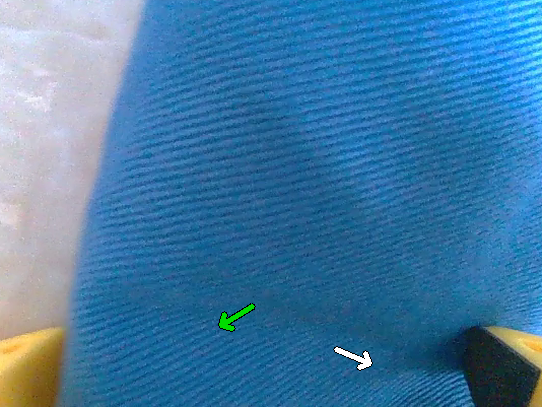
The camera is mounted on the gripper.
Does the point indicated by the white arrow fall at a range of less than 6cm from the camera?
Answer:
no
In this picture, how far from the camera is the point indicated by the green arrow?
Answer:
8.8cm
